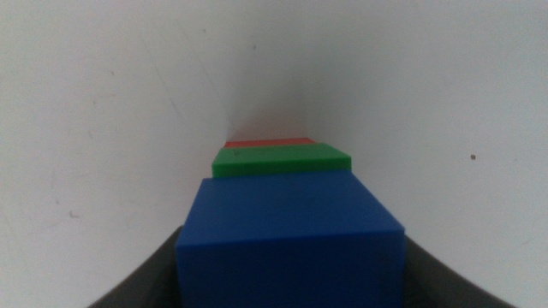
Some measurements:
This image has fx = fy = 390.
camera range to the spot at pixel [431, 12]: 22.8 cm
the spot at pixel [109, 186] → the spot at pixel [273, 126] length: 10.4 cm
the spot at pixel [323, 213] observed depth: 11.4 cm
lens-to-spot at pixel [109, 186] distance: 23.1 cm
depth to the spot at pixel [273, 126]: 23.1 cm
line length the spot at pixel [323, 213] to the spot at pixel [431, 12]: 17.1 cm
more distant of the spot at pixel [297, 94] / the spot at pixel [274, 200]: the spot at pixel [297, 94]
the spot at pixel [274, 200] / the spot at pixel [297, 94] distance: 11.6 cm
